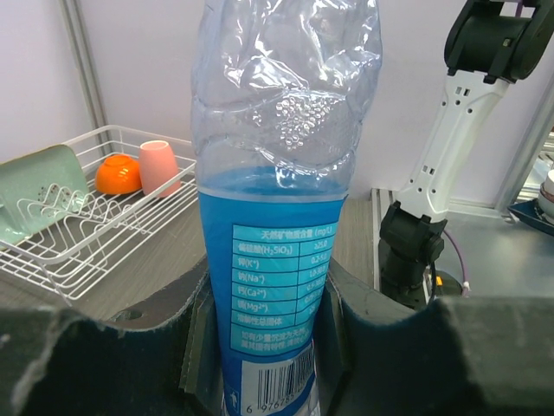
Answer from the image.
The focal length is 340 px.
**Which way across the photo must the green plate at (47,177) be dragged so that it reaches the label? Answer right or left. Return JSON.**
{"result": "right"}

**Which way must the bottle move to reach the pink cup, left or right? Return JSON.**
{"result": "left"}

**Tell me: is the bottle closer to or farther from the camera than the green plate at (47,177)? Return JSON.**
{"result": "closer"}

